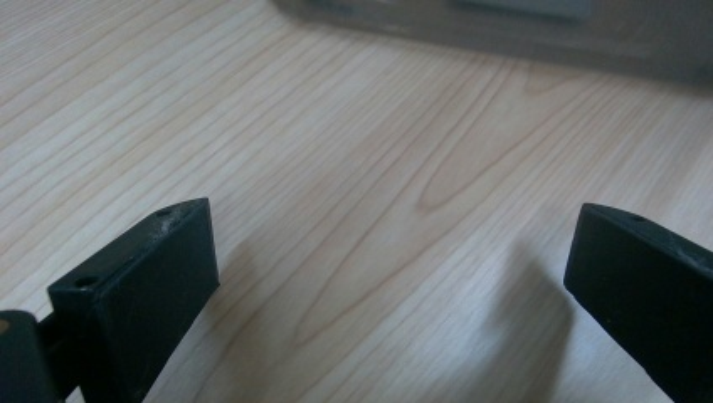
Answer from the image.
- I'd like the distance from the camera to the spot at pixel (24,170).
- From where the picture was taken, the spot at pixel (24,170) is about 11.0 cm away.
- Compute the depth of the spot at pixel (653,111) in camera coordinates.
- The distance between the lens and the spot at pixel (653,111) is 12.2 cm.
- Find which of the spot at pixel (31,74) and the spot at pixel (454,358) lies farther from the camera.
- Between the spot at pixel (31,74) and the spot at pixel (454,358), the greater distance from the camera belongs to the spot at pixel (31,74).
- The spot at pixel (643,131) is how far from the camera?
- The distance from the camera to the spot at pixel (643,131) comes out to 11.9 cm.
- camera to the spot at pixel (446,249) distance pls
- The scene depth at the spot at pixel (446,249) is 10.2 cm.
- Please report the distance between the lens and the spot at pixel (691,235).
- From the viewpoint of this photo, the spot at pixel (691,235) is 10.5 cm away.
